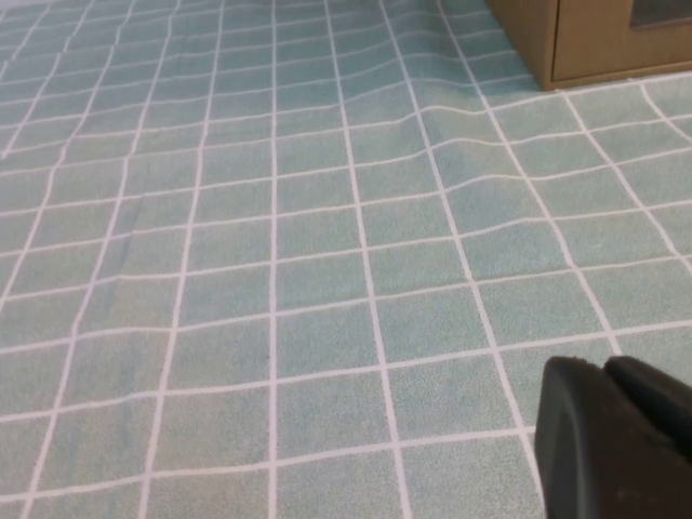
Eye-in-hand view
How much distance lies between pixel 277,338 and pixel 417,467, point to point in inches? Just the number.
3.6
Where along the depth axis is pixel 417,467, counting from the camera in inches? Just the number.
9.5
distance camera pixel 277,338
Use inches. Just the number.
11.7
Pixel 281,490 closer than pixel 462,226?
Yes
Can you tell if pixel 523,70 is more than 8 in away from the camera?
Yes
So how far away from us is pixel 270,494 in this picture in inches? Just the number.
9.5
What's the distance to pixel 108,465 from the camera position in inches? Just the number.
10.2
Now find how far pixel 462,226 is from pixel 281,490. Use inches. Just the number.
6.4
